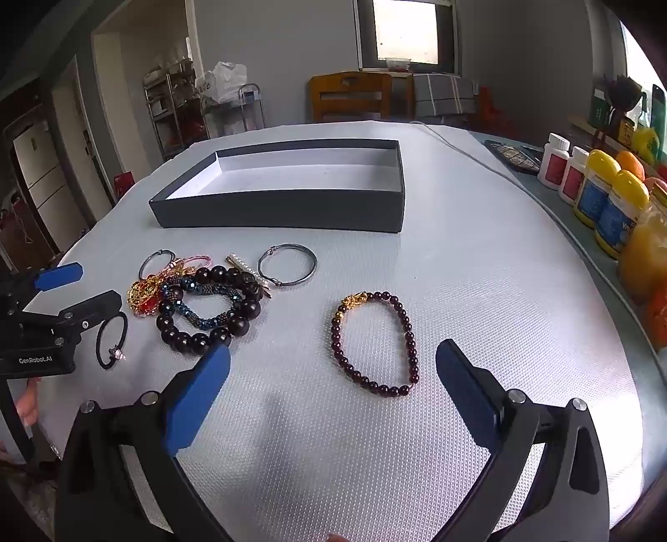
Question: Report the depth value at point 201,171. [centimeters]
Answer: 33.9cm

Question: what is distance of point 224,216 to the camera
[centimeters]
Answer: 24.7cm

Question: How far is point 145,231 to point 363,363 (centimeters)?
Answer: 33.0cm

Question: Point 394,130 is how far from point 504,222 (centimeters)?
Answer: 38.5cm

